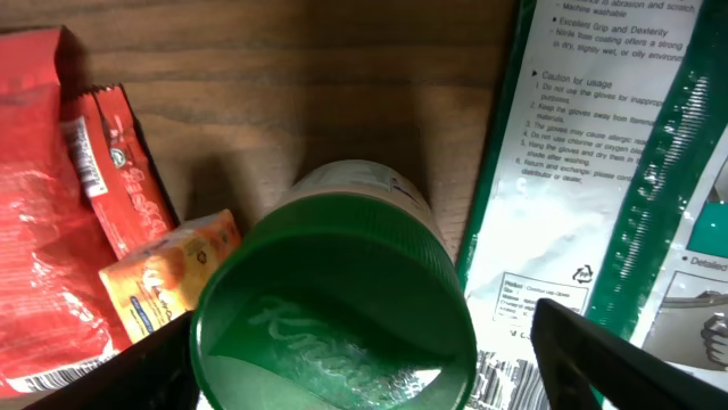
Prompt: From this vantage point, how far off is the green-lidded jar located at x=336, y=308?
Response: 76 millimeters.

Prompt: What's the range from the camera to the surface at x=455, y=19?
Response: 138 millimeters.

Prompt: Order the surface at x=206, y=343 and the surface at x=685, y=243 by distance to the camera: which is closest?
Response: The surface at x=206, y=343.

